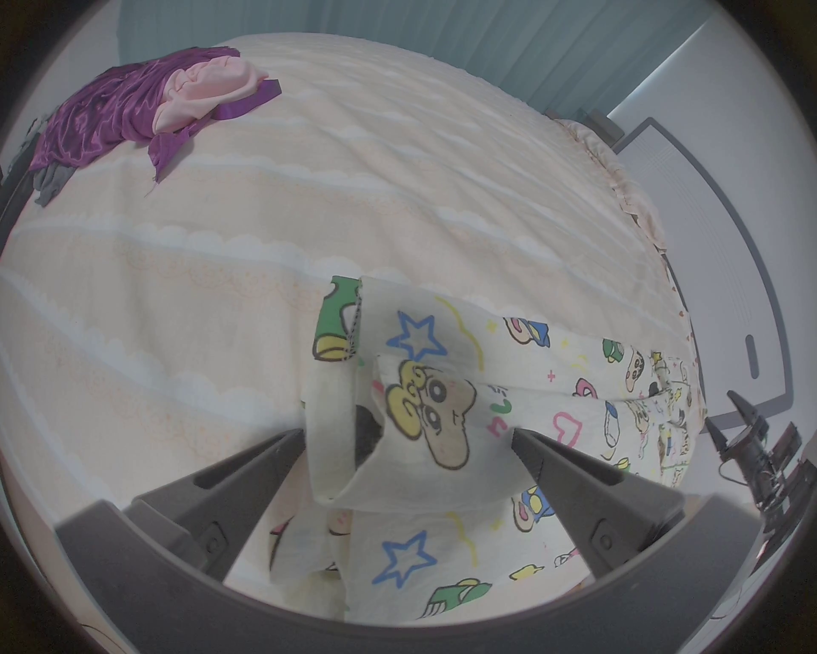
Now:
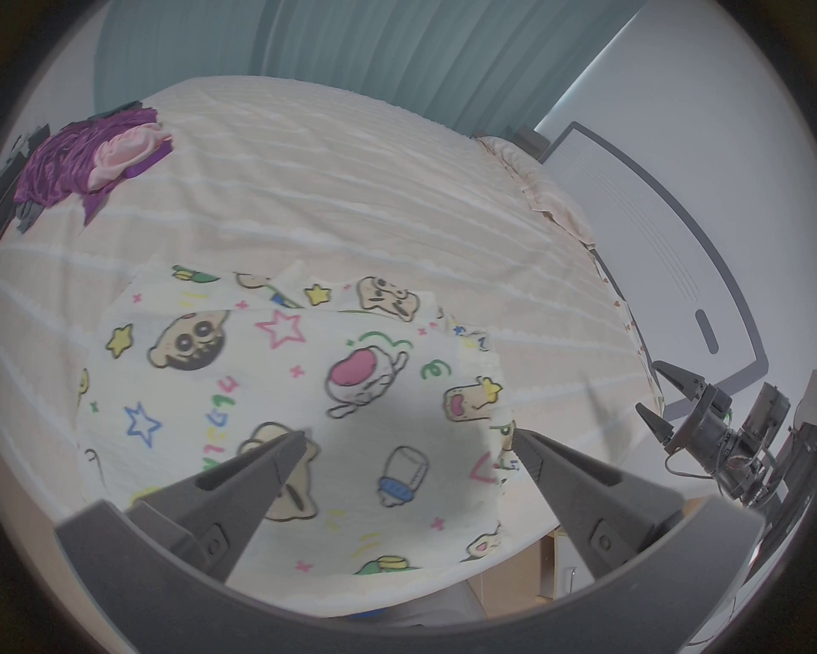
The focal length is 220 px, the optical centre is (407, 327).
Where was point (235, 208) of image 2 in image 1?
[441, 189]
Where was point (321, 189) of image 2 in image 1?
[508, 181]
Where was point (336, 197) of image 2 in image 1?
[525, 195]
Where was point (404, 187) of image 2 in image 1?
[557, 187]
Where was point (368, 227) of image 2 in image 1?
[561, 239]
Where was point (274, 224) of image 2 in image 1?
[496, 223]
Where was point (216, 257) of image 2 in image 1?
[459, 261]
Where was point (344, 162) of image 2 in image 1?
[501, 146]
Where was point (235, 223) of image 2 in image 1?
[456, 212]
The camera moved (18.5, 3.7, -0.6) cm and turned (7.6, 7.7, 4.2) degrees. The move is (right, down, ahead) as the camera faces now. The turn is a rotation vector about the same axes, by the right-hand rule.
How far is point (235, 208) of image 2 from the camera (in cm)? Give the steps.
Same point in image 1: (441, 189)
Lens distortion: too large to triangulate
Estimated depth ≈ 18.5 cm
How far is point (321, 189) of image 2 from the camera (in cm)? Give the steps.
Same point in image 1: (508, 181)
Lens distortion: too large to triangulate
Estimated depth ≈ 25.0 cm
